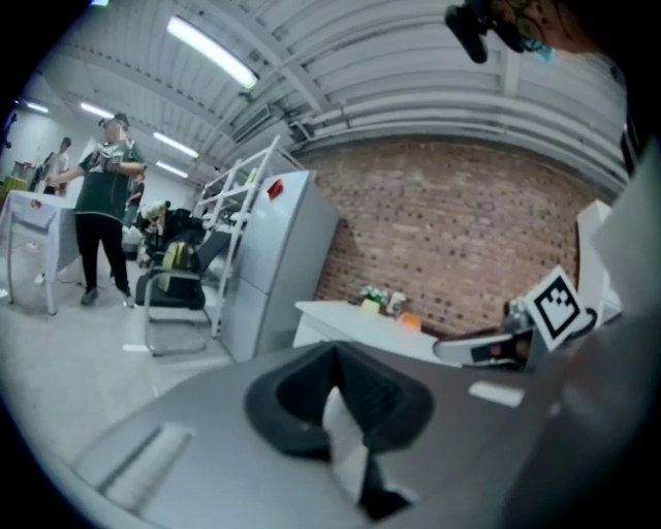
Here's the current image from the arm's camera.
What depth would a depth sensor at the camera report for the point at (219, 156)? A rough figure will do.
3.0 meters.
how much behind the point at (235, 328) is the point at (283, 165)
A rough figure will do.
0.4 meters.
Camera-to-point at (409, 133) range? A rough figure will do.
1.2 meters.
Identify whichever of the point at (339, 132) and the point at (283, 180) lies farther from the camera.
The point at (339, 132).
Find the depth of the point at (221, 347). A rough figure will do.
1.1 meters.
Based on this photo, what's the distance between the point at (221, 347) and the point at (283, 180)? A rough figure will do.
1.5 meters.
